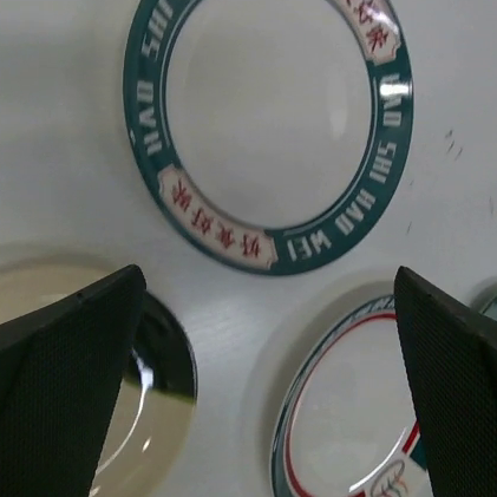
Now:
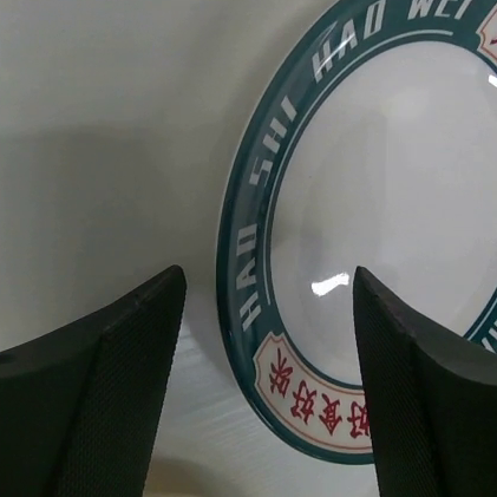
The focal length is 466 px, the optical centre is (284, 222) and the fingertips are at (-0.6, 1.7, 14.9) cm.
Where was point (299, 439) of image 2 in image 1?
[200, 243]
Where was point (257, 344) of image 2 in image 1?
[160, 167]
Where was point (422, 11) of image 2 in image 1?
out of view
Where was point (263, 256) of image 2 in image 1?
[161, 111]
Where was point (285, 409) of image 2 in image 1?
[186, 220]
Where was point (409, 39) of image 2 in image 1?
out of view
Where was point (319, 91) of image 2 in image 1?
[188, 0]
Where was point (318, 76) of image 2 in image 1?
out of view
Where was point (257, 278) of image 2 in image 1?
[157, 123]
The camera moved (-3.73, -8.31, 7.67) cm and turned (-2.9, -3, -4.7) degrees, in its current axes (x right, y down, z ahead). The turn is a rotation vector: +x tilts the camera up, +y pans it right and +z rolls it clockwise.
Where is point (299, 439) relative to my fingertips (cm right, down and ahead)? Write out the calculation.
Same point in image 1: (200, 243)
Lens distortion: small
Corrected for the turn = (200, 243) rotated by (2.9, 3, 4.7) degrees = (225, 213)
Parallax in y = 213 − 439 = -226 px
Pixels from centre = 213 − 222 = -9 px
Depth = (focal length × move down − pixels from centre × move ahead) ÷ parallax = (466 × (-8.31) − (-9) × 7.67) ÷ (-226) = (-3872.46 − (-69.03)) ÷ (-226) = -3803.43 ÷ (-226) = 16.8 cm
Right of the camera = (x − centre x) × depth ÷ focal length = (299 − 284) × 16.8 ÷ 466 = 0.5 cm
Down from the camera = (y − centre y) × depth ÷ focal length = (439 − 222) × 16.8 ÷ 466 = 7.8 cm
From the fingertips = (right, down, depth) − fingertips = (0.5, 7.8, 16.8) − (-0.6, 1.7, 14.9) = (1.1, 6.1, 1.9) cm
Between the fingers? no
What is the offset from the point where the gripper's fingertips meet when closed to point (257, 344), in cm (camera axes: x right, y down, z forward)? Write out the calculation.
Same point in image 1: (160, 167)
Lens distortion: small
Corrected for the turn = (160, 167) rotated by (2.9, 3, 4.7) degrees = (191, 135)
Parallax in y = 135 − 344 = -209 px
Pixels from centre = 135 − 222 = -87 px
Depth = (focal length × move down − pixels from centre × move ahead) ÷ parallax = (466 × (-8.31) − (-87) × 7.67) ÷ (-209) = (-3872.46 − (-667.29)) ÷ (-209) = -3205.17 ÷ (-209) = 15.3 cm
Right of the camera = (x − centre x) × depth ÷ focal length = (257 − 284) × 15.3 ÷ 466 = -0.9 cm
Down from the camera = (y − centre y) × depth ÷ focal length = (344 − 222) × 15.3 ÷ 466 = 4.0 cm
From the fingertips = (right, down, depth) − fingertips = (-0.9, 4.0, 15.3) − (-0.6, 1.7, 14.9) = (-0.3, 2.3, 0.4) cm
Between the fingers? maybe
